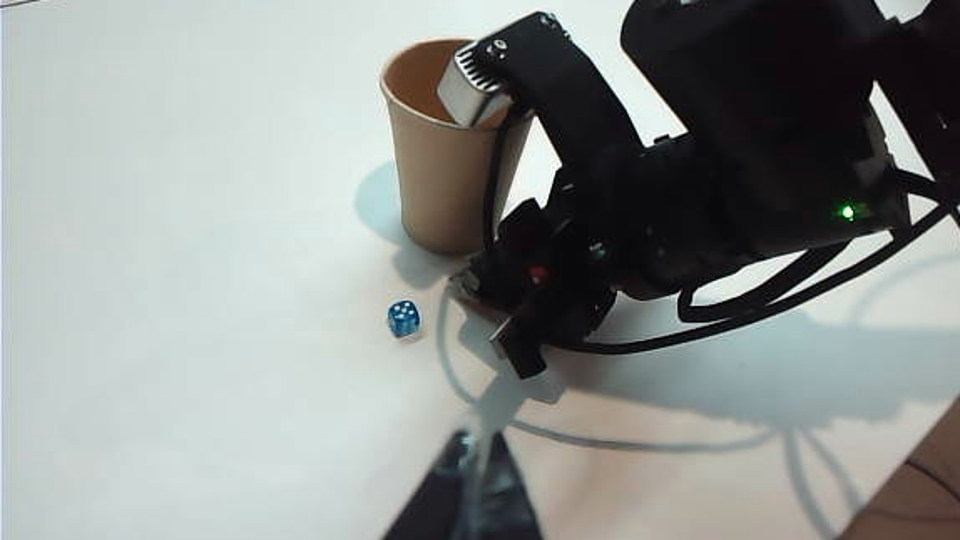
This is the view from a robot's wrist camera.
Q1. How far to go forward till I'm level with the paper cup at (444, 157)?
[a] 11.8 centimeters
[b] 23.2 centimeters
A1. b

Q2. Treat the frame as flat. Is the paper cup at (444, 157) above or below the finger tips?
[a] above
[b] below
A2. a

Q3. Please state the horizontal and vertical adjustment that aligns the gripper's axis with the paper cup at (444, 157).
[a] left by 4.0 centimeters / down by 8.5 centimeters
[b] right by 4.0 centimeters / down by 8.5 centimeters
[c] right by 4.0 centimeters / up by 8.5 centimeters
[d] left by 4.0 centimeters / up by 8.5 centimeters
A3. a

